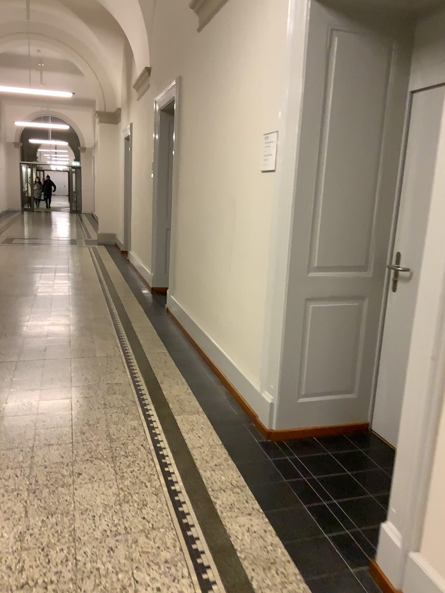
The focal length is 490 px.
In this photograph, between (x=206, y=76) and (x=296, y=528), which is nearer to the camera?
(x=296, y=528)

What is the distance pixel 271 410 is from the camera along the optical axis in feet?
9.36

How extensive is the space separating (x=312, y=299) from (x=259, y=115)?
1203mm

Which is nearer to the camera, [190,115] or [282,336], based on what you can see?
[282,336]

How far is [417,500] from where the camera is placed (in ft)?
5.39

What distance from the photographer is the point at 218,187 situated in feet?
12.8

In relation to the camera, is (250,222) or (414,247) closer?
(414,247)

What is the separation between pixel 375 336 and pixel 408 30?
1657 millimetres

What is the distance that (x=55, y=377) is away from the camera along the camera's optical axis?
357 cm

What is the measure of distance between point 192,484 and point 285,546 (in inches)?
21.8

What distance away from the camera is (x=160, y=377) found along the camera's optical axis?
12.0ft

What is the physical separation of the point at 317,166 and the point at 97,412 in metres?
1.95

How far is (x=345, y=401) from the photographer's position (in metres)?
2.94

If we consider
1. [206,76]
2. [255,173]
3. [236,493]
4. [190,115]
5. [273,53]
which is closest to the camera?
[236,493]

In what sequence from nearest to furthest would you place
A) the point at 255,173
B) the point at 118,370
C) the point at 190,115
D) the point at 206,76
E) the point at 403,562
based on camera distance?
1. the point at 403,562
2. the point at 255,173
3. the point at 118,370
4. the point at 206,76
5. the point at 190,115

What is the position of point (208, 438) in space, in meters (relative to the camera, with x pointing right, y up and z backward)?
(-0.07, -0.84, -2.80)

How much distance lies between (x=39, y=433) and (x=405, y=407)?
79.9 inches

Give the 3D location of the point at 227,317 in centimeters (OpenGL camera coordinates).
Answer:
(4, -21, -369)

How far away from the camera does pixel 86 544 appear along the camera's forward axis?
1933 millimetres

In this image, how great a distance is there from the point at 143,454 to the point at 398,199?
6.46 feet

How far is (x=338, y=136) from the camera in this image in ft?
8.43

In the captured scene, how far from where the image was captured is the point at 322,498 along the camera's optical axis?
230 centimetres

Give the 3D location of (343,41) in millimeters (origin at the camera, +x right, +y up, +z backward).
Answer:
(611, 1250, -2475)
